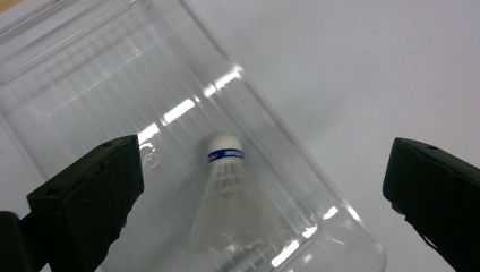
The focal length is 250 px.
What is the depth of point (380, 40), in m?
0.220
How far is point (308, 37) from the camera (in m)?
0.218
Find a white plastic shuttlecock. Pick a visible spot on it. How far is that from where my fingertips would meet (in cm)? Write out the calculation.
Where the fingertips would meet: at (261, 152), depth ≈ 11.4 cm
White plastic shuttlecock: at (239, 222), depth ≈ 19.0 cm
Forward = object depth − fingertip depth = 19.0 − 11.4 = 7.6 cm
Right of the fingertips ≈ -1.0 cm
Down from the fingertips ≈ 5.9 cm
Distance = √(forward² + right² + down²) = √(7.6² + (-1.0)² + 5.9²) = 9.7 cm
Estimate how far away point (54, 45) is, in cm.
20.7
